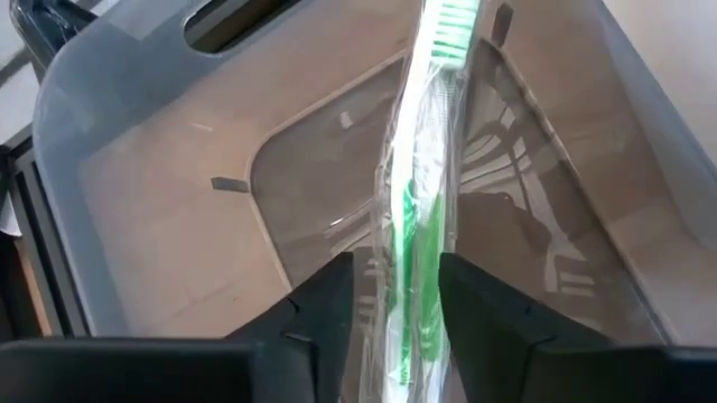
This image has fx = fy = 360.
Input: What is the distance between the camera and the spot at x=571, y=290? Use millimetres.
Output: 129 mm
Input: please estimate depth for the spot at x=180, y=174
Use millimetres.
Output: 176 mm
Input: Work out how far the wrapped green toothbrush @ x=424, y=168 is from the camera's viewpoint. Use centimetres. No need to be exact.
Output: 11 cm
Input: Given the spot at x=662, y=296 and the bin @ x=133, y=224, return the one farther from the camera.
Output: The bin @ x=133, y=224
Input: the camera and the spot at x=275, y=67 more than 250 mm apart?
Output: No
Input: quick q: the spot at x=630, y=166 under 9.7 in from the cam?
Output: Yes
